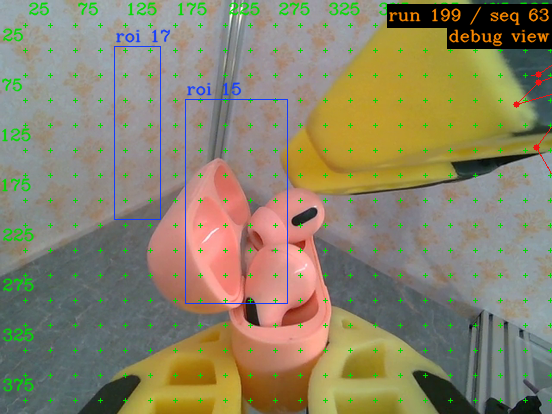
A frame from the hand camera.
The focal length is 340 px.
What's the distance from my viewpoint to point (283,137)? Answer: 31.7 in
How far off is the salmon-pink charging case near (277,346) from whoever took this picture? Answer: 2.4 in
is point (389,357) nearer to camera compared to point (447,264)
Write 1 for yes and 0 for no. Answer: 1
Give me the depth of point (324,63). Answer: 27.1 in
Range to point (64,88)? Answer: 20.2 in
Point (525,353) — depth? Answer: 25.2 in
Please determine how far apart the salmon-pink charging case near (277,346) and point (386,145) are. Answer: 1.8 in
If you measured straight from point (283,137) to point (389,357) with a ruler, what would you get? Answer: 30.2 in
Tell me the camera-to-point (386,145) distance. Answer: 2.7 in
